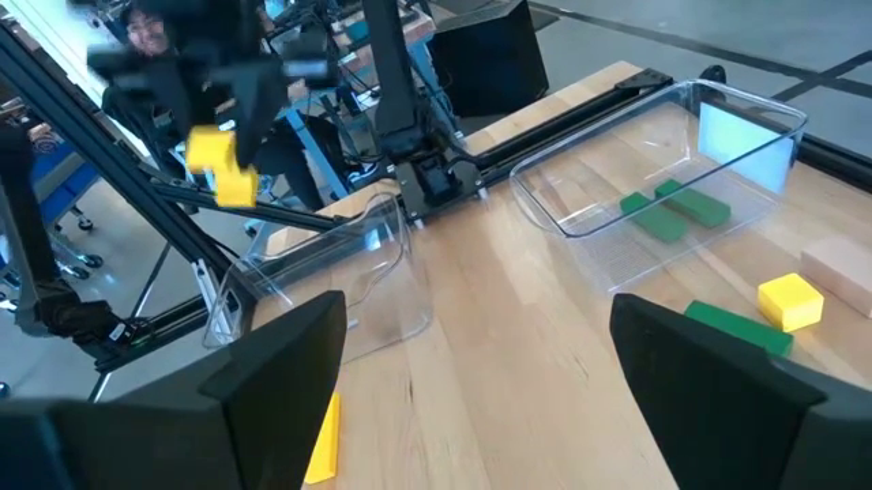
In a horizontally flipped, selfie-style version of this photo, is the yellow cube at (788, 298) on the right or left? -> Left.
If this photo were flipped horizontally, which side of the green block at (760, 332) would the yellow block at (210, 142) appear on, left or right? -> Right.
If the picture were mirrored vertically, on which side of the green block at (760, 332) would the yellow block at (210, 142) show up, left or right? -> Left.
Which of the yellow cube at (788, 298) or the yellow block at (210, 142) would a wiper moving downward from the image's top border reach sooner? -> The yellow block.
